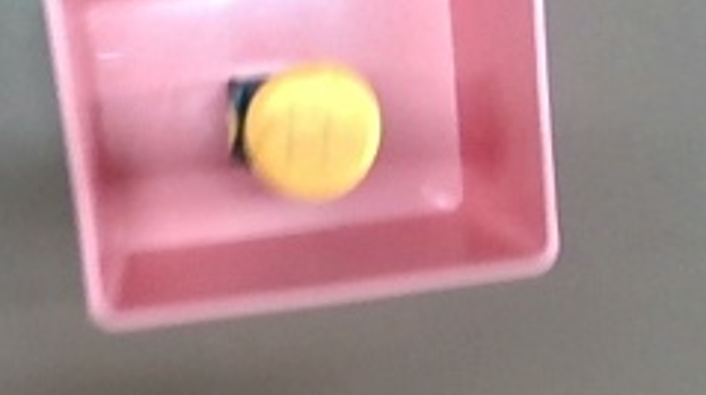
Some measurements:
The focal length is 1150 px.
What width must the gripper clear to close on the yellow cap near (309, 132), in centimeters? Just about 4.0 cm.
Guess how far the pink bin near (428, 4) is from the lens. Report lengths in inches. Roughly 15.9 in.
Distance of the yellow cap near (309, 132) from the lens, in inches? Around 13.0 in.
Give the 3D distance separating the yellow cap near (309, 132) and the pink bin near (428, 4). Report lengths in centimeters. Estimated: 10.5 cm.
